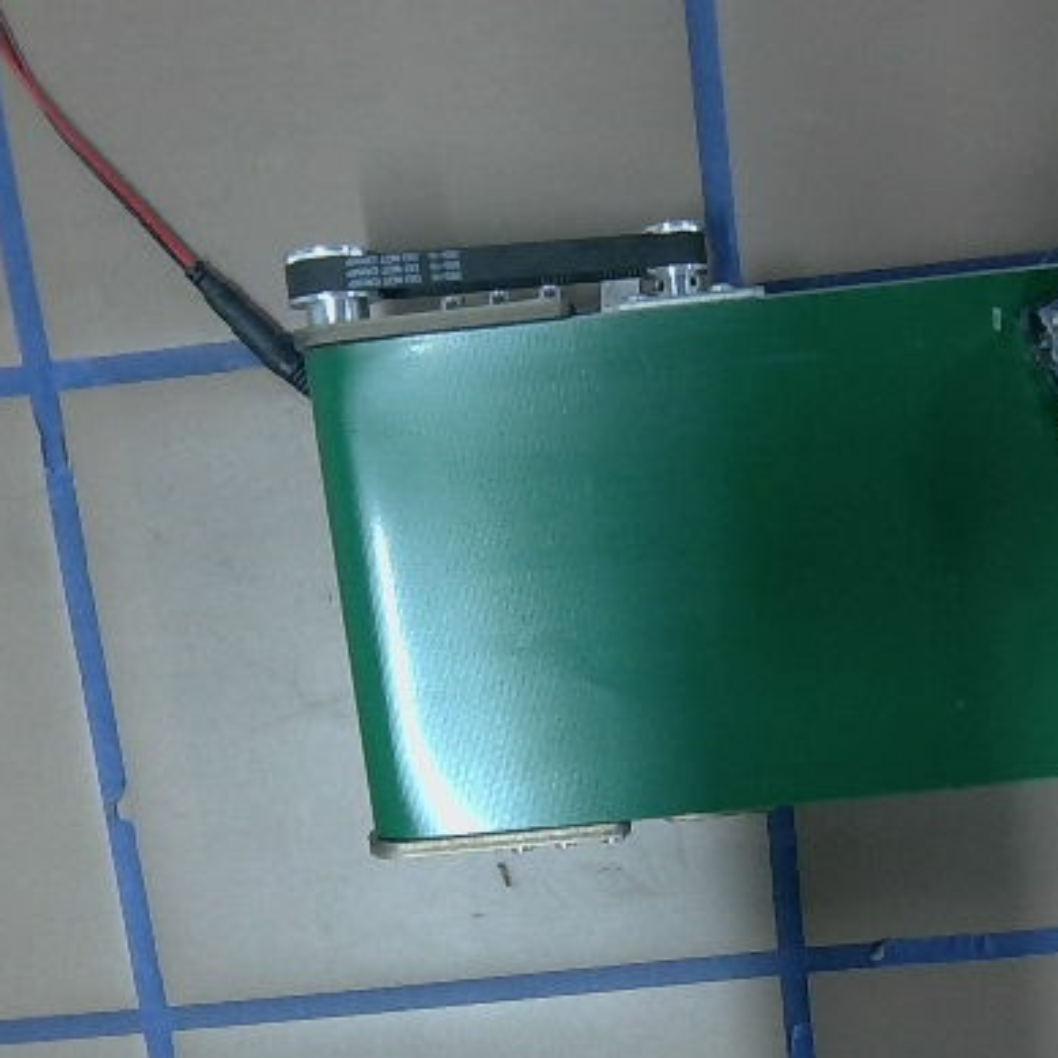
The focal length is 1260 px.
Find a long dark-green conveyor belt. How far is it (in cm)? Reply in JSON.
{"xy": [735, 556], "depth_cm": 36.8}
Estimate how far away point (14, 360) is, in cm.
43.3
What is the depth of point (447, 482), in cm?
36.6
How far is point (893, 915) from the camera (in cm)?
46.2
